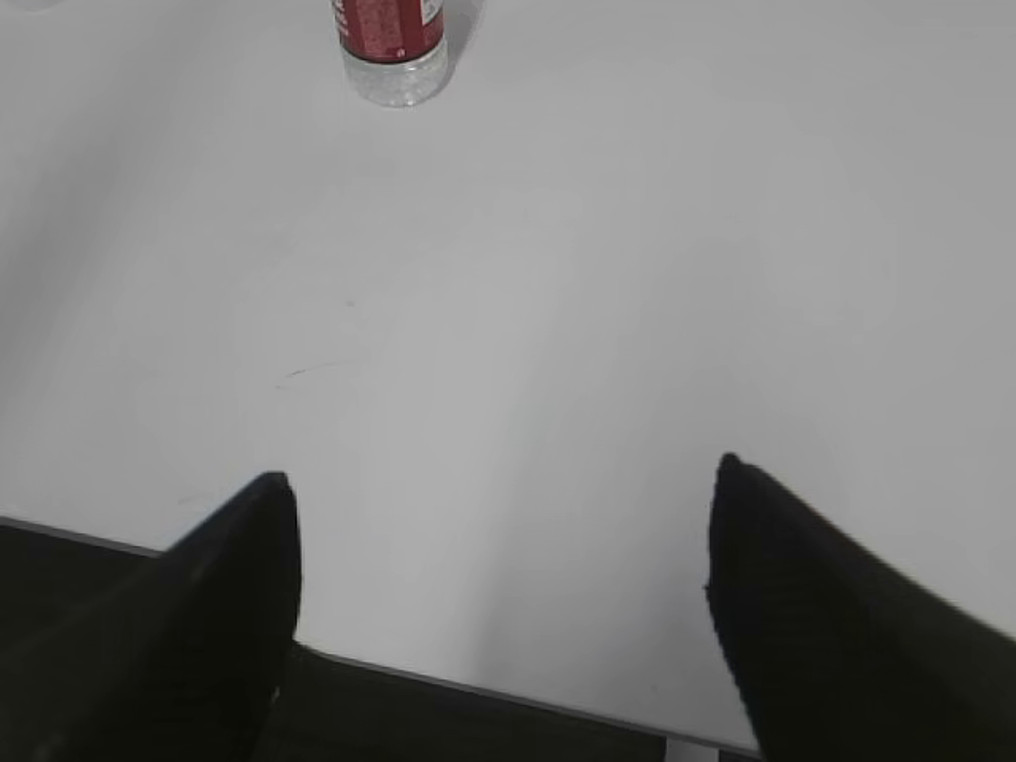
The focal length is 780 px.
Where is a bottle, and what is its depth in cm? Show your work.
Position in the image: (392, 38)
Edges: (343, 53), (446, 53)
Apparent span = 446 - 343 = 103 px
Physical span ~ 6.0 cm
Depth = focal length * physical span / apparent span = 780 * 6.0 / 103 = 45.4 cm
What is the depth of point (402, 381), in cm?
37.6
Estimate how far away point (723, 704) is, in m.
0.300
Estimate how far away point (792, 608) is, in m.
0.094
